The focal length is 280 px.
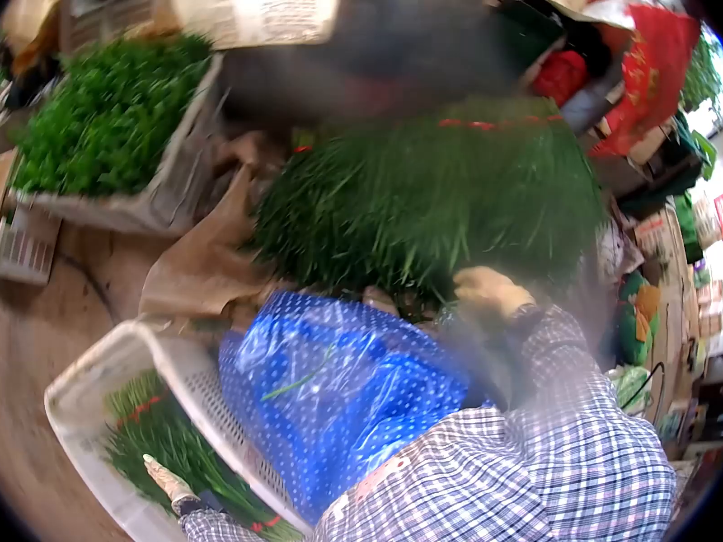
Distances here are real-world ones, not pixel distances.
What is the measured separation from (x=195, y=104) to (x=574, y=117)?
980mm

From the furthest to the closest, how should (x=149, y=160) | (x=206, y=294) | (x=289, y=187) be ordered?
(x=289, y=187) → (x=206, y=294) → (x=149, y=160)

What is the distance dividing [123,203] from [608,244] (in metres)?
1.956

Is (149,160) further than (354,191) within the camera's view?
No

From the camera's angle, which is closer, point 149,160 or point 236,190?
point 149,160

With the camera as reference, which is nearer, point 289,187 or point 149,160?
point 149,160

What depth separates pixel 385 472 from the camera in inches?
8.39

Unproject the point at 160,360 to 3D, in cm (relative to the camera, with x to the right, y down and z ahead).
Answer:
(-31.9, 15.0, 34.3)

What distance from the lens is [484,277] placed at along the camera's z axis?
46.2cm

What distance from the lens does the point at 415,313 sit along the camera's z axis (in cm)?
80.3

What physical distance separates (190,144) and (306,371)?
1.721 ft

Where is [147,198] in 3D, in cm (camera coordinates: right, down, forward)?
(-38.5, -12.5, 37.6)

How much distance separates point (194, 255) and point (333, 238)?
37.4 cm

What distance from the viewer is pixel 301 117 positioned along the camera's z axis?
726mm

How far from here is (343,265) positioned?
680mm

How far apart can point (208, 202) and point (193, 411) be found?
535 millimetres

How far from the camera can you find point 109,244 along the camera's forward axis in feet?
2.061

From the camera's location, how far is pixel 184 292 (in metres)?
0.605

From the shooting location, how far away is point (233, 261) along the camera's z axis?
67.8cm

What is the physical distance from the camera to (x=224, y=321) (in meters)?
0.694

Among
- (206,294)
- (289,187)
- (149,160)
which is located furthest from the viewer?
(289,187)

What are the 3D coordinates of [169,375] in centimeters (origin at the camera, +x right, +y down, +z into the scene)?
(-30.5, 17.4, 34.4)

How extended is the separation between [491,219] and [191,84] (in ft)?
2.413
